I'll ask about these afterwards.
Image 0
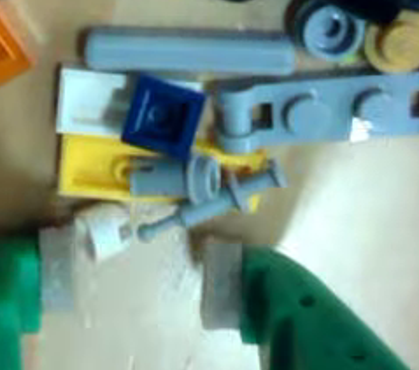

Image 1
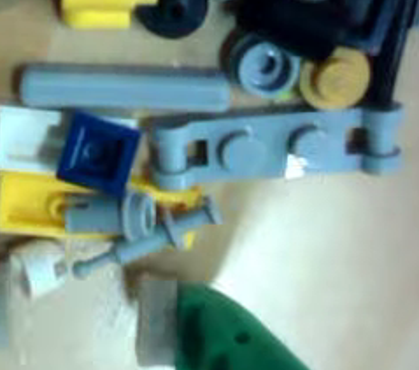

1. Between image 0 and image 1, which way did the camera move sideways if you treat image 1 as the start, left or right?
left
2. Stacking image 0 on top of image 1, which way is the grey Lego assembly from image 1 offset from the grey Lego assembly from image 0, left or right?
left
